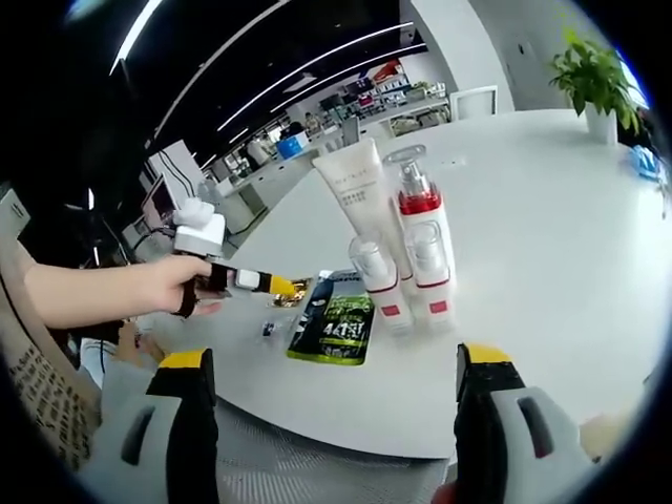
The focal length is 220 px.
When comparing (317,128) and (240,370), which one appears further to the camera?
(317,128)

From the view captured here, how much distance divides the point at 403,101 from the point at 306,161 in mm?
2762

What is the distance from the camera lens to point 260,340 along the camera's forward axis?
0.316 m

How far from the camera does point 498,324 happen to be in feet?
0.550

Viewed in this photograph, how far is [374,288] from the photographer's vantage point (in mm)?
180

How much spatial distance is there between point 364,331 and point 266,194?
3.102 metres

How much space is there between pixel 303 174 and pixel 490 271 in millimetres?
2712

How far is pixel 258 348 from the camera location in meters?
0.305

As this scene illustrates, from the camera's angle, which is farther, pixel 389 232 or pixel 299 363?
pixel 299 363

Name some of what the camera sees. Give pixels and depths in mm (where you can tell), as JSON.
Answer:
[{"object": "tabletop", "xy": [546, 231]}, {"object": "tube", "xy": [355, 194], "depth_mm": 197}, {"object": "flat pouch", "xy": [338, 326], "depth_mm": 270}]

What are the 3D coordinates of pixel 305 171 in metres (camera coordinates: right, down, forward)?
(-0.369, -1.019, 2.682)

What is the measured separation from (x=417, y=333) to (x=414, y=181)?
0.155 metres

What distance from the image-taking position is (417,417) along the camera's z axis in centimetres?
14.3

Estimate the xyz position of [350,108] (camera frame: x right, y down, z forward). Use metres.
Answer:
(0.367, -3.222, 4.233)

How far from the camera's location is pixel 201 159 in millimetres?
4503

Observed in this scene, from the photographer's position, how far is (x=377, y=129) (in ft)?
6.995

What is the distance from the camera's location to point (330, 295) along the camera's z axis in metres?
0.323

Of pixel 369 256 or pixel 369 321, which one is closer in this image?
pixel 369 256
